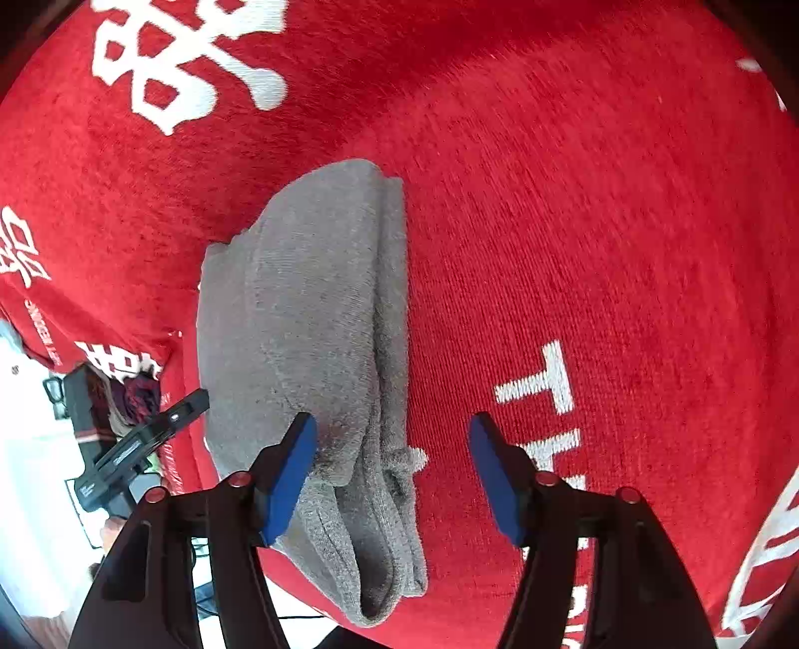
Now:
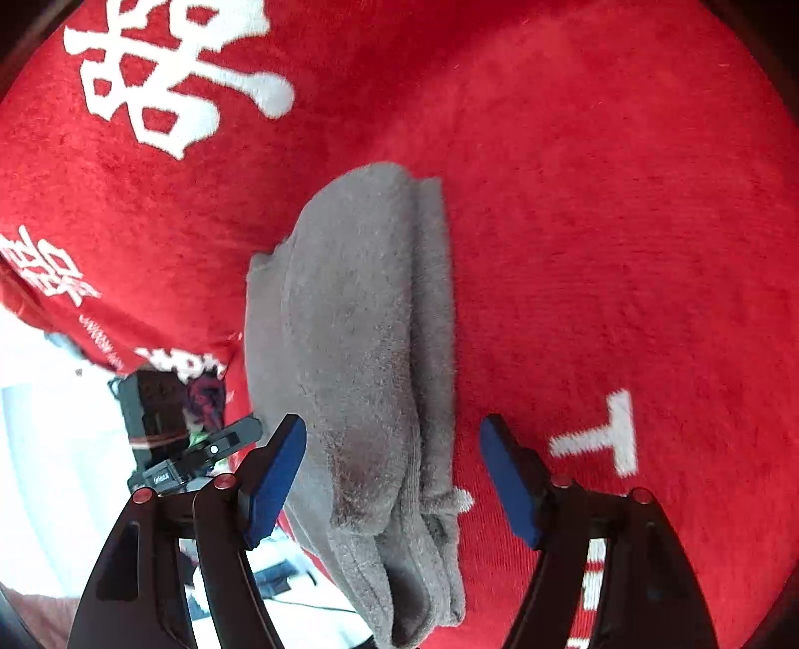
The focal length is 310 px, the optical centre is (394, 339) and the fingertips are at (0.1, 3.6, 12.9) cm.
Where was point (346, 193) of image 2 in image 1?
[322, 183]
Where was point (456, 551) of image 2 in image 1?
[413, 511]
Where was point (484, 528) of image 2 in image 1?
[439, 485]
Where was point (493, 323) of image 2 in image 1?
[442, 294]
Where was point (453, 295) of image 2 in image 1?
[408, 272]
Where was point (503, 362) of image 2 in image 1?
[450, 326]
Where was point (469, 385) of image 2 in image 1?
[420, 347]
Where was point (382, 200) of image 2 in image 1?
[357, 189]
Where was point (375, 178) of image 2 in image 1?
[352, 170]
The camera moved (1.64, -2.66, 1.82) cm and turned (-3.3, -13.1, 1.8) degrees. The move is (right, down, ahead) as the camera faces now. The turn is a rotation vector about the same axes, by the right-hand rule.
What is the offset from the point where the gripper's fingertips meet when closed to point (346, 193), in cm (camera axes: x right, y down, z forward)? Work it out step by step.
Same point in image 1: (322, 183)
Lens distortion: too large to triangulate
Depth ~ 15.4 cm
Right of the camera ~ -2.6 cm
Down from the camera ~ -8.0 cm
Offset = (right, down, depth) - fingertips = (-2.6, -8.0, 15.4) - (0.1, 3.6, 12.9) = (-2.7, -11.6, 2.5) cm
Between the fingers? no
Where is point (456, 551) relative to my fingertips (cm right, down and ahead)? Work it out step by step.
Same point in image 1: (413, 511)
Lens distortion: too large to triangulate
Depth ~ 14.0 cm
Right of the camera ~ 3.4 cm
Down from the camera ~ 11.8 cm
Offset = (right, down, depth) - fingertips = (3.4, 11.8, 14.0) - (0.1, 3.6, 12.9) = (3.3, 8.2, 1.1) cm
Between the fingers? no
